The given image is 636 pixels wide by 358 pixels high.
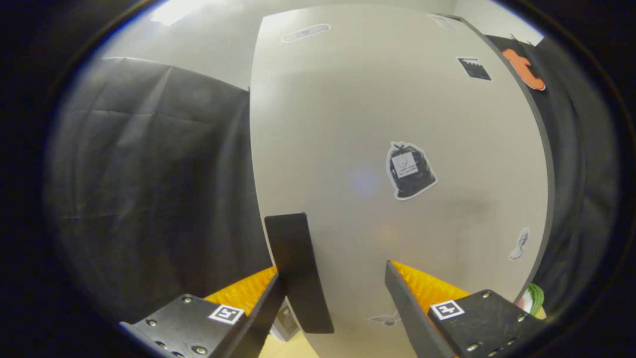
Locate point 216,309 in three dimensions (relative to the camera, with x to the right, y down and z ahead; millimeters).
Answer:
(-58, 77, 68)

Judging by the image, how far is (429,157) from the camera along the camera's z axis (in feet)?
0.486

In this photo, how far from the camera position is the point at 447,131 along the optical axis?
0.147 m

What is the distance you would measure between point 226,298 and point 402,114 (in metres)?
0.216

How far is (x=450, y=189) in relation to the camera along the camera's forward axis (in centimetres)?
14.1

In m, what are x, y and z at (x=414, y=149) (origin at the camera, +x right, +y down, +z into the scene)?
(0.083, -0.031, 0.152)

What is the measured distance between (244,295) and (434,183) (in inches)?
6.96

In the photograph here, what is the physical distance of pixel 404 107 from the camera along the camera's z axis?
15.7cm

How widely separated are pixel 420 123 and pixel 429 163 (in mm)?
44

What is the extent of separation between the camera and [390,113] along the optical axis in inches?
6.27

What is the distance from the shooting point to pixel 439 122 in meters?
0.149

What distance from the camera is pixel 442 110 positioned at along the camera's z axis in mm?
149

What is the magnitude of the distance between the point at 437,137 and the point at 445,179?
0.045m

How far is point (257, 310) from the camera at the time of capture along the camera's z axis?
8.0 centimetres

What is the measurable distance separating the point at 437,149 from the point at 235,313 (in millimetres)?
203

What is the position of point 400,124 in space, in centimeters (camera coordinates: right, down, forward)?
(7.3, -5.8, 15.6)

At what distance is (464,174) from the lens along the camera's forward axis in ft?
0.459

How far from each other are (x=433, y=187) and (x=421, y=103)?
0.094 meters
